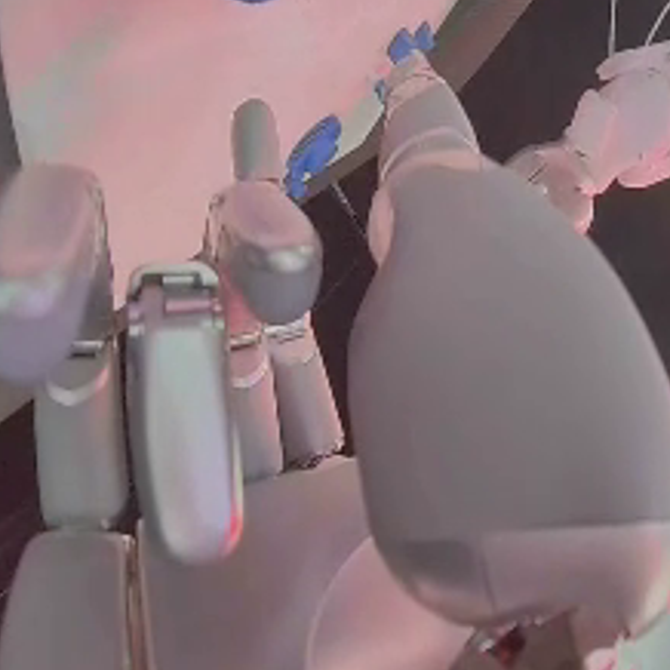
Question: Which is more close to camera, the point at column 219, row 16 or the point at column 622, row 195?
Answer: The point at column 219, row 16

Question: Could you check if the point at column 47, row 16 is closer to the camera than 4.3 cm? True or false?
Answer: False

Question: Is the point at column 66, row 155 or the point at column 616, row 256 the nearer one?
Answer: The point at column 66, row 155

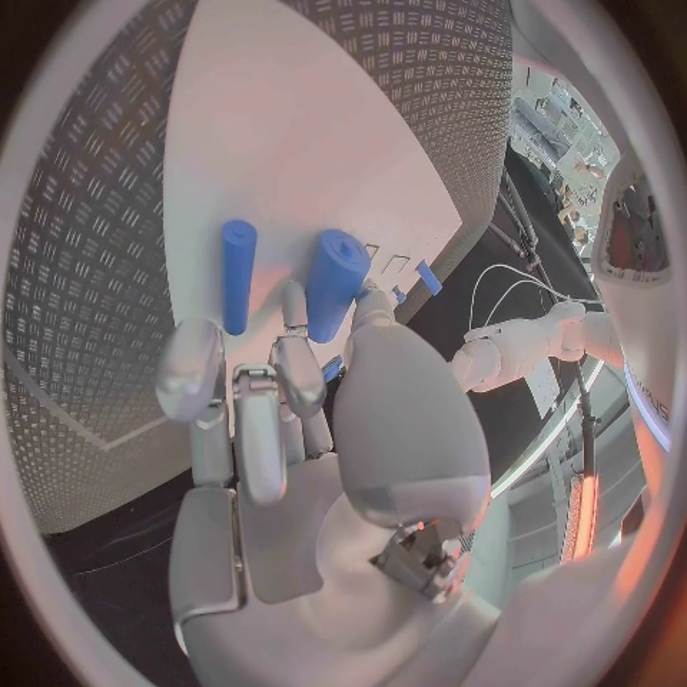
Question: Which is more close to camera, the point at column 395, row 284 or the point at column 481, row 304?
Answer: The point at column 395, row 284

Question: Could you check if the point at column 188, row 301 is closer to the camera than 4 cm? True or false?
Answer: False

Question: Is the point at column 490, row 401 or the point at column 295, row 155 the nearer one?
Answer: The point at column 295, row 155

